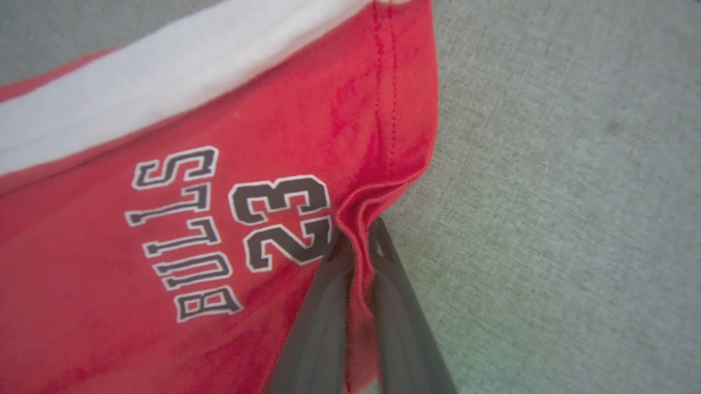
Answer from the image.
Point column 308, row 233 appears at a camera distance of 91 millimetres.
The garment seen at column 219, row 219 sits 91 millimetres from the camera.
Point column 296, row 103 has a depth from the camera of 94 millimetres.
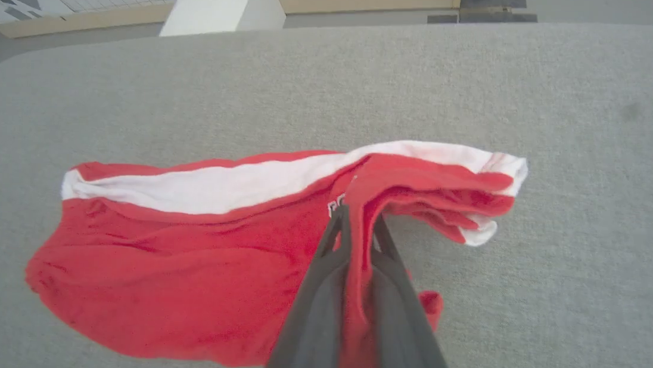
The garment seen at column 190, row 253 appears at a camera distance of 192 millimetres.
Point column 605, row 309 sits 148 millimetres from the camera.
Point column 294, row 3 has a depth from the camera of 820 millimetres.
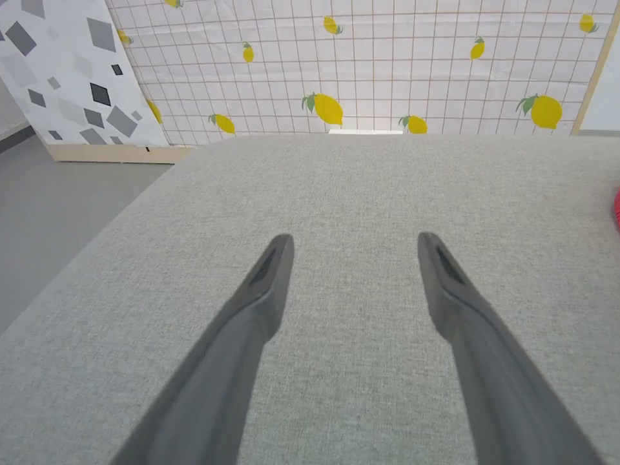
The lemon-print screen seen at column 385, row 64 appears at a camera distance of 787 millimetres.
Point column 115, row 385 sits 205 millimetres from the camera.
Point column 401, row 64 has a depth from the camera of 777 millimetres.
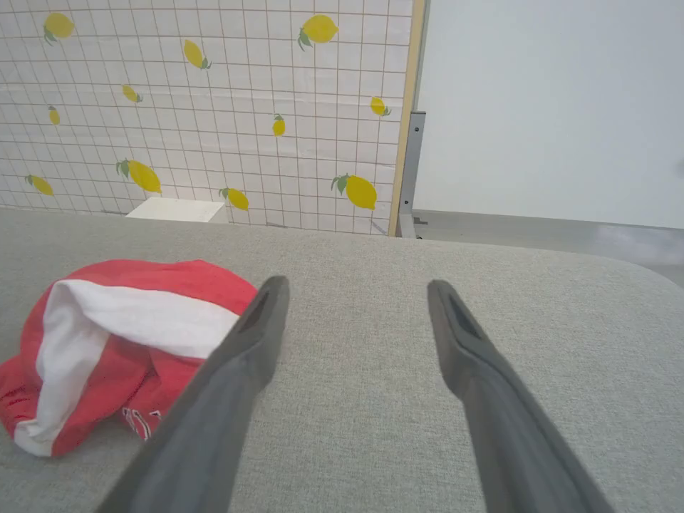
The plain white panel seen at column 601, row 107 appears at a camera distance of 911 millimetres.
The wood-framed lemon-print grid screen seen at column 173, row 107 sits 850 millimetres from the camera.
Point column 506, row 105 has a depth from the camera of 935 millimetres.
